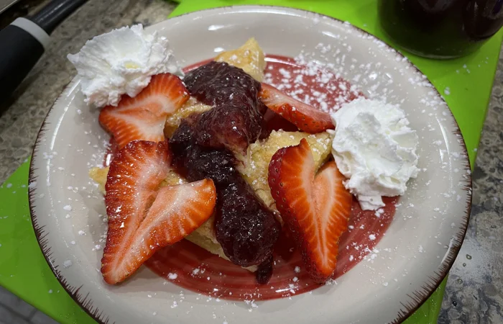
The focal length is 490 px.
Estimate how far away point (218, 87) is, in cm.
23.1
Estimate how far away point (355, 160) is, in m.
0.22
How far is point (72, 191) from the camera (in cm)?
22.8
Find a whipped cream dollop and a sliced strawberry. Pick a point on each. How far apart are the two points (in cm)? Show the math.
Whipped cream dollop: at (374, 150), depth ≈ 22.3 cm
Sliced strawberry: at (310, 205), depth ≈ 20.5 cm
Difference in the image plane ≈ 3.9 cm
Depth difference = 22.3 - 20.5 = 1.8 cm
Distance = sqrt(difference in the image plane^2 + depth difference^2) = sqrt(3.9^2 + 1.8^2) = 4.3 cm
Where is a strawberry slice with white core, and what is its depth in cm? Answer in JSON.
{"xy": [147, 208], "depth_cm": 20.7}
